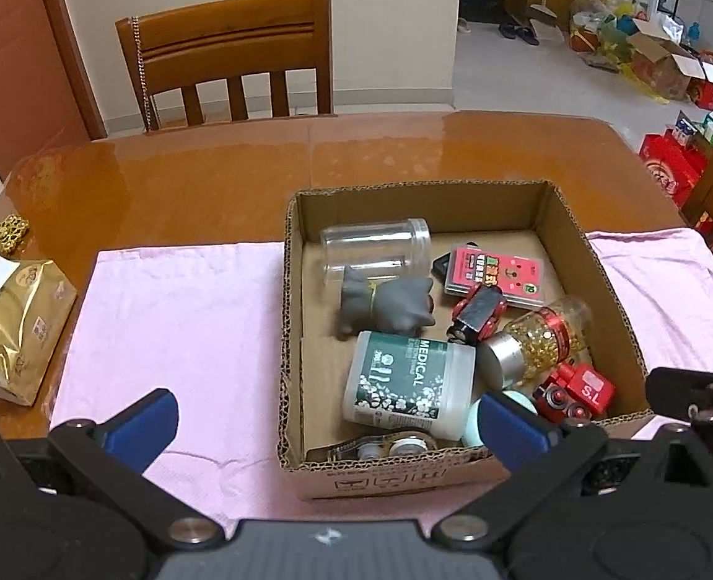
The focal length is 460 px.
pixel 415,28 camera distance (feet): 6.2
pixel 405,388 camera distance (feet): 1.0
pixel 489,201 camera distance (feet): 1.4
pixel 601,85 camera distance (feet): 8.2
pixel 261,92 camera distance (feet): 6.5
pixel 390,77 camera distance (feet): 6.8
